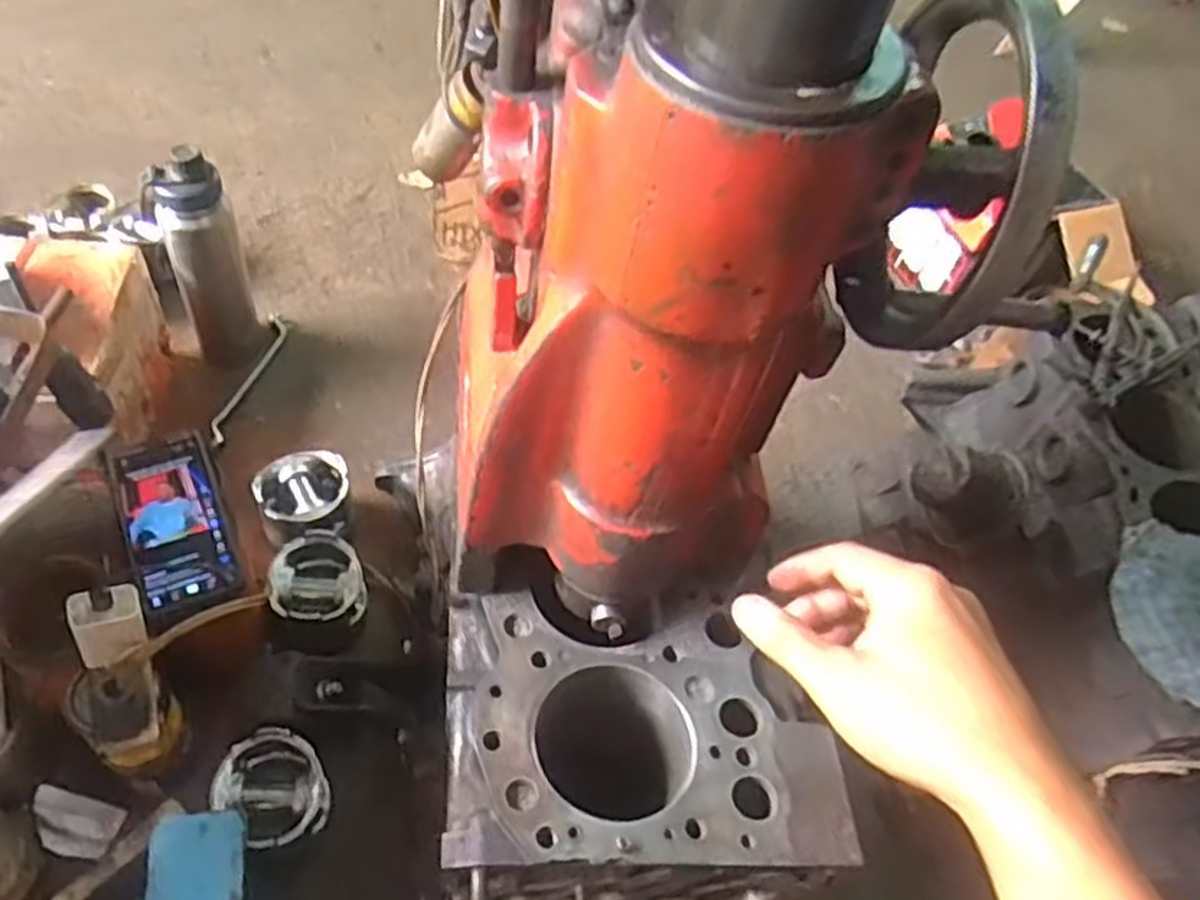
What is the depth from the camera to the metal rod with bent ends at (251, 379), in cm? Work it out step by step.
Opposite edges: (284, 320), (211, 446)
Real size parallel to the image plane ≈ 17.8 cm
Size in pixels = √((284 - 211)² + (446 - 320)²) = 146 px
Focal length ≈ 860 px
Distance from the camera = focal length · real size / size in pixels = 860 · 17.8 / 146 = 104.8 cm
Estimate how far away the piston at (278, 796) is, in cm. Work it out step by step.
Opposite edges: (270, 725), (270, 850)
Real size parallel to the image plane ≈ 10.6 cm
Size in pixels = 850 - 725 = 125 px
Distance from the camera = focal length · real size / size in pixels = 860 · 10.6 / 125 = 72.9 cm
